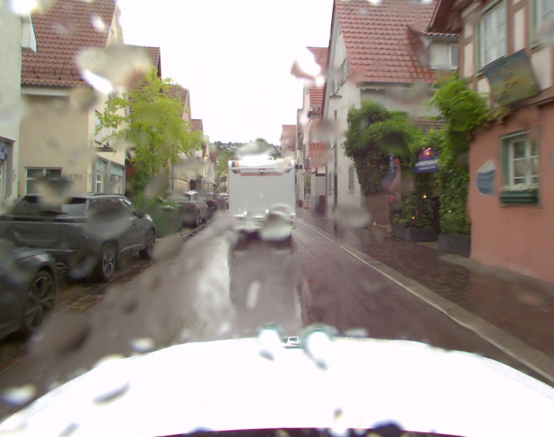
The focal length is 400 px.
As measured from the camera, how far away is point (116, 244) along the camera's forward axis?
7.53 m

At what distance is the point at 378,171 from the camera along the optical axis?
13.2 meters

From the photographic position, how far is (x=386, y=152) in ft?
40.6

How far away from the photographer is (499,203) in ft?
24.2

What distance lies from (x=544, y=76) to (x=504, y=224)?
8.85ft

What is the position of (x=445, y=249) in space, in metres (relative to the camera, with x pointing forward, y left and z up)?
(9.54, -4.09, -0.73)

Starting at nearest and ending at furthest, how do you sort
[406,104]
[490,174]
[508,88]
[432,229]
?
[508,88] < [490,174] < [432,229] < [406,104]

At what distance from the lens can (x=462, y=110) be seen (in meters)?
7.76

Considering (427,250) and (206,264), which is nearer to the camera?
(206,264)

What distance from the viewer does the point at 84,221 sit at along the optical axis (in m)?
6.64

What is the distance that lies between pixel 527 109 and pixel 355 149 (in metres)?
7.40

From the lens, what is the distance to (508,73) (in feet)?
20.6

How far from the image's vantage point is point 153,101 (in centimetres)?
1345

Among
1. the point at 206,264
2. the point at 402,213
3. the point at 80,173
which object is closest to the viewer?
the point at 206,264

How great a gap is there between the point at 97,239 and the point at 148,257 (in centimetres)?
303

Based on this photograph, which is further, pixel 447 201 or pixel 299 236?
pixel 299 236

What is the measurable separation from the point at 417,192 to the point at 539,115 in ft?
17.3

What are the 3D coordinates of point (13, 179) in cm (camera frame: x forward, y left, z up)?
(1294, 832, 125)

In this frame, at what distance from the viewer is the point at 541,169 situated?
244 inches

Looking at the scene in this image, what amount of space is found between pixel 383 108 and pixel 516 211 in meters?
7.38

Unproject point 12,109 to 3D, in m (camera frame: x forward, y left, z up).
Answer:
(12.82, 8.39, 3.47)

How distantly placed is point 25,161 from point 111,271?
1317 centimetres
